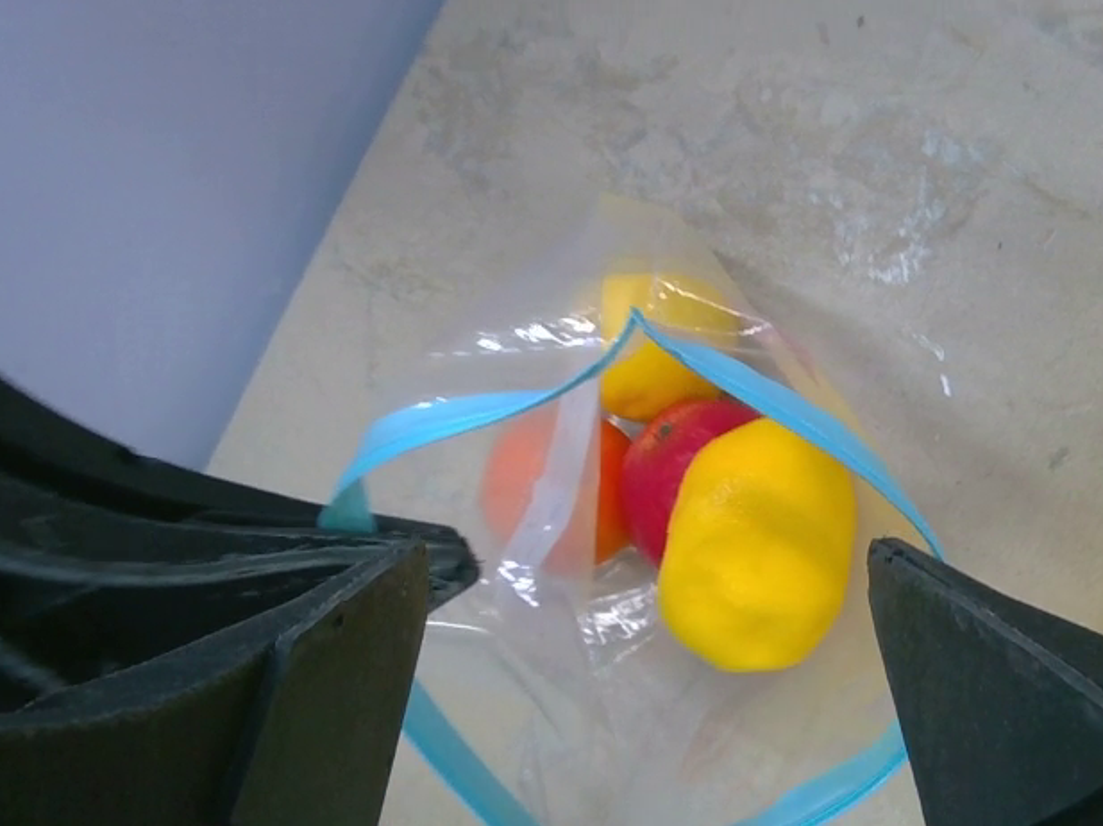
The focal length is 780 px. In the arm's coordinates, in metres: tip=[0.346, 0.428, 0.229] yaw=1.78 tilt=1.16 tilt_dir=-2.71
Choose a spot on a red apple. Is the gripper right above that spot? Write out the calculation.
Red apple: pixel (692, 422)
Spot straight below the gripper: (796, 600)
Gap right in the image ≈ -0.050 m
Gap up in the image ≈ 0.072 m
Image right, in the arm's axes = (cos(yaw), sin(yaw)) = (cos(1.78), sin(1.78)) = (-0.208, 0.978)
Image up, in the arm's axes = (-sin(yaw), cos(yaw)) = (-0.978, -0.208)
Move = gap right × image right + gap up × image up = -0.050 × (-0.208, 0.978) + 0.072 × (-0.978, -0.208) = (-0.060, -0.064) m
Goal = tip + move = (0.346, 0.428) + (-0.060, -0.064) = (0.286, 0.364) m
Length of the move = √((-0.060)² + (-0.064)²) = 0.088 m
Lined up (within 0.02 m)? 0.088 ≥ 0.02, so no
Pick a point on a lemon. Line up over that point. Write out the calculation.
Lemon: pixel (767, 508)
Spot straight below the gripper: (796, 600)
Gap right in the image ≈ -0.006 m
Gap up in the image ≈ 0.027 m
Image right, in the arm's axes = (cos(yaw), sin(yaw)) = (cos(1.78), sin(1.78)) = (-0.208, 0.978)
Image up, in the arm's axes = (-sin(yaw), cos(yaw)) = (-0.978, -0.208)
Move = gap right × image right + gap up × image up = -0.006 × (-0.208, 0.978) + 0.027 × (-0.978, -0.208) = (-0.025, -0.011) m
Goal = tip + move = (0.346, 0.428) + (-0.025, -0.011) = (0.321, 0.417) m
Length of the move = √((-0.025)² + (-0.011)²) = 0.027 m
Already lined up (within 0.02 m)? 0.027 ≥ 0.02, so no
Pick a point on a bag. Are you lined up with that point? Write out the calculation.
Bag: pixel (597, 741)
Spot straight below the gripper: (796, 600)
Gap right in the image ≈ -0.138 m
Gap up in the image ≈ -0.053 m
Image right, in the arm's axes = (cos(yaw), sin(yaw)) = (cos(1.78), sin(1.78)) = (-0.208, 0.978)
Image up, in the arm's axes = (-sin(yaw), cos(yaw)) = (-0.978, -0.208)
Move = gap right × image right + gap up × image up = -0.138 × (-0.208, 0.978) + (-0.053) × (-0.978, -0.208) = (0.081, -0.124) m
Goal = tip + move = (0.346, 0.428) + (0.081, -0.124) = (0.427, 0.304) m
Length of the move = √(0.081² + (-0.124)²) = 0.148 m
Lined up (within 0.02 m)? 0.148 ≥ 0.02, so no
